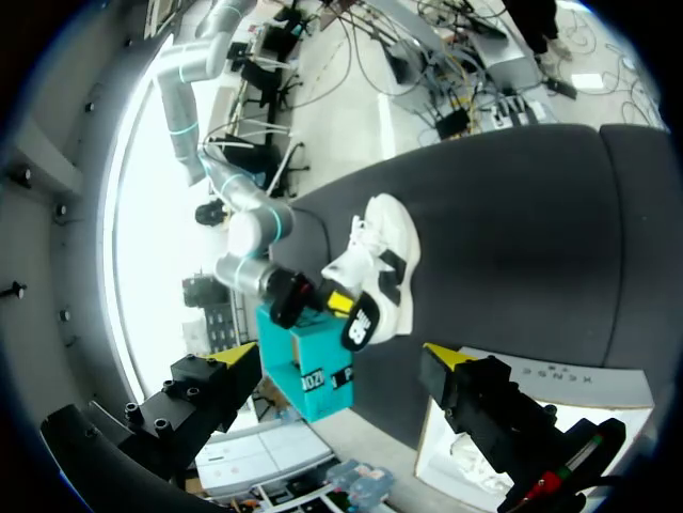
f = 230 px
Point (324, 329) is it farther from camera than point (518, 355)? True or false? true
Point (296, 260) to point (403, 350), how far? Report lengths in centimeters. 53.8
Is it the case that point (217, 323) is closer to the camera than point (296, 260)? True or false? false
